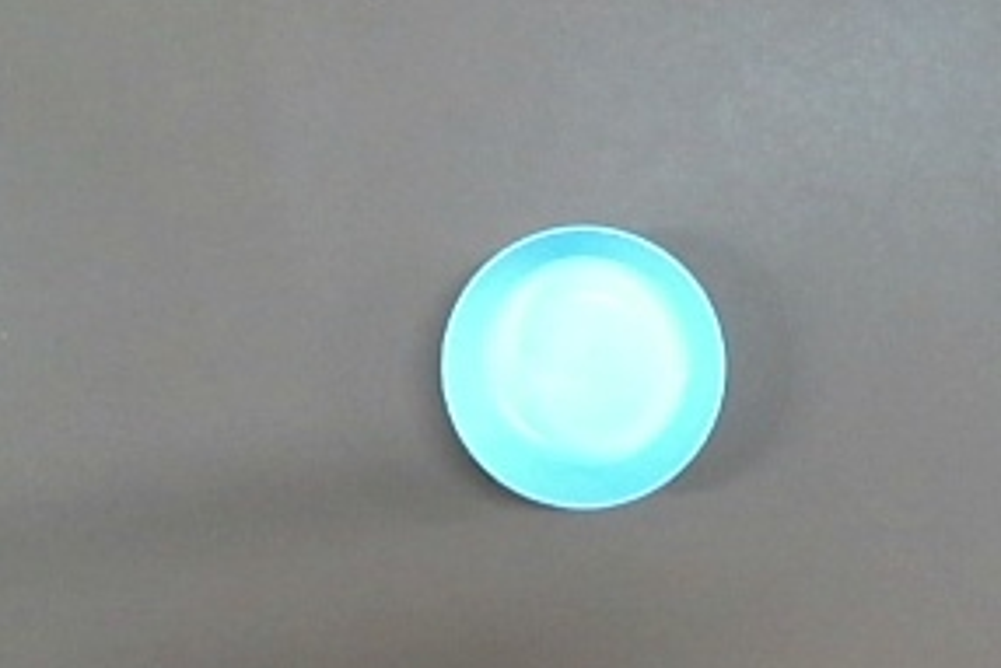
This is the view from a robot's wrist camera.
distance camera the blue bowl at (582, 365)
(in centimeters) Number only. 61.8
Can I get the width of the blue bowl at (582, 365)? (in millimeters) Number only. 124
